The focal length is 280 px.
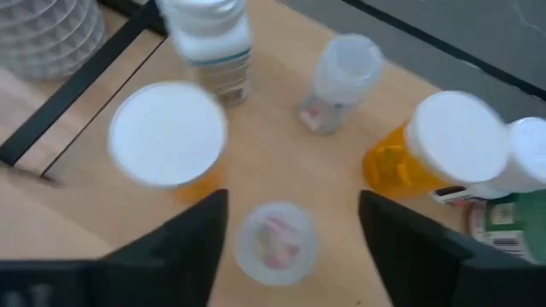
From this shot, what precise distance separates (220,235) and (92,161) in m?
0.292

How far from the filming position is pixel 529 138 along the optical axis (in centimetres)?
13.3

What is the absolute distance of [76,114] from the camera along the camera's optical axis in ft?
1.065

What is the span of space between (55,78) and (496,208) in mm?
444

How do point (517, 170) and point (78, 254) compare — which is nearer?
point (517, 170)

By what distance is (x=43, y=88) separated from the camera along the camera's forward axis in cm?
33.0

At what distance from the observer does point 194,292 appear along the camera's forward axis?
0.067 m

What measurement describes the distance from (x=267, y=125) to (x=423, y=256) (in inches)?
5.50

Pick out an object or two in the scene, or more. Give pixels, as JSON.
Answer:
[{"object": "tiny clear-bluish bottle", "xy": [276, 241]}]

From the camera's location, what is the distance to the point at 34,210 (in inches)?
11.36

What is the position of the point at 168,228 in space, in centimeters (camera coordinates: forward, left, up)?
(7.1, 2.7, -1.9)

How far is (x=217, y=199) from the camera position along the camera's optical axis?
0.093m

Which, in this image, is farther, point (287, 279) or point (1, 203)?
point (1, 203)

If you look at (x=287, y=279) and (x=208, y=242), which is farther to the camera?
(x=287, y=279)

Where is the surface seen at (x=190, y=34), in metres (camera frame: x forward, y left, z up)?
(0.126, 0.038, 0.055)

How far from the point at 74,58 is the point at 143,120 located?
287mm

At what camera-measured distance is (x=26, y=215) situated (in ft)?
0.939

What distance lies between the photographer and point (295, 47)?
0.692ft
